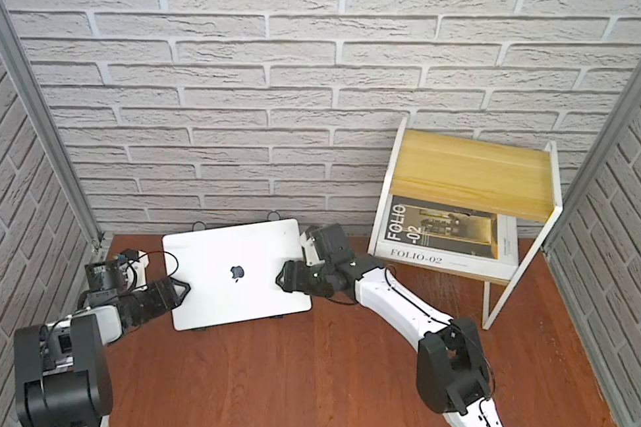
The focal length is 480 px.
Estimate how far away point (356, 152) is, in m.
1.075
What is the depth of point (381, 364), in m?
1.004
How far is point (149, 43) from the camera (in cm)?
88.9
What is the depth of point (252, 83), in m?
0.949
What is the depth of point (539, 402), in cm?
95.2
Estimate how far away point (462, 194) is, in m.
0.838
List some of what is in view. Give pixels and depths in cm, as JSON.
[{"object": "Folio-02 book", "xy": [415, 231], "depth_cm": 96.6}]
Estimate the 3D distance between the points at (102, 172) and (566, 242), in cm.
115.7
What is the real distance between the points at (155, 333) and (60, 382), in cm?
47.6
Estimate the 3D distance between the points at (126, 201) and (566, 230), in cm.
110.3
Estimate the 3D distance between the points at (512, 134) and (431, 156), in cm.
26.3
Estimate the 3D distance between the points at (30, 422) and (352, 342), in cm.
64.9
